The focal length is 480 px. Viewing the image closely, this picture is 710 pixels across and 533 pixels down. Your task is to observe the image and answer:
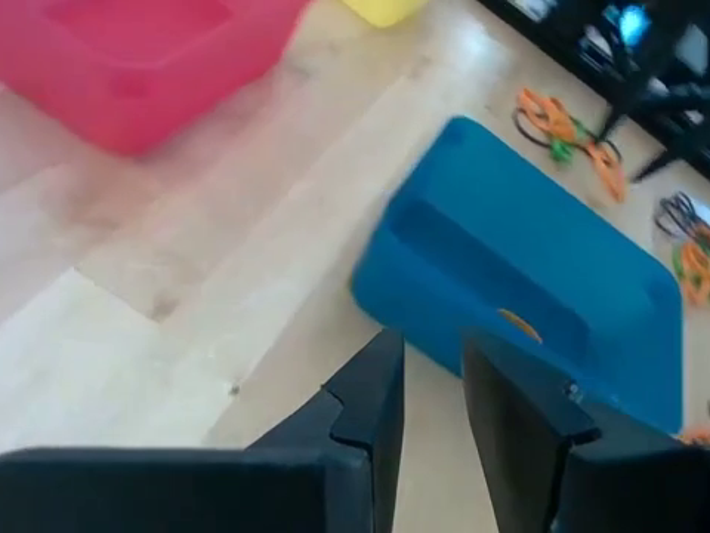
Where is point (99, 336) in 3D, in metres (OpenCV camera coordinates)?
(-0.110, 0.030, 0.213)

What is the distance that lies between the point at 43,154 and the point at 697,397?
0.455 m

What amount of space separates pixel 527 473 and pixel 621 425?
15 millimetres

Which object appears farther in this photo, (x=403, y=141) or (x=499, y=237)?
(x=403, y=141)

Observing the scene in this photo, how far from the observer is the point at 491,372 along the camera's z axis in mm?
81

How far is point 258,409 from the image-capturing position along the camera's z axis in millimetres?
221

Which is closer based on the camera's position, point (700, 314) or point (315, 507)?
point (315, 507)

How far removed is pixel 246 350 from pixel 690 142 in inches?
9.26

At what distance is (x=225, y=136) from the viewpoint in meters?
0.299

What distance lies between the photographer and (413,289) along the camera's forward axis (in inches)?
9.04

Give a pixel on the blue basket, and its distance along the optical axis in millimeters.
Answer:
(530,302), 326 millimeters

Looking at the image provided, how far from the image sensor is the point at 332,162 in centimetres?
32.3

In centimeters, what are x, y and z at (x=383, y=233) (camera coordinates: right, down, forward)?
(1.4, -1.5, 22.1)

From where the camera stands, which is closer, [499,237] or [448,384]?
[448,384]

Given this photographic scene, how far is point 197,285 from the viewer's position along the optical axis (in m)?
0.242

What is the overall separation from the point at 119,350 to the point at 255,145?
15.0cm

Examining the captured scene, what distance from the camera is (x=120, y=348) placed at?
0.699 ft

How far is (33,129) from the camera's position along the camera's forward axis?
0.825 feet
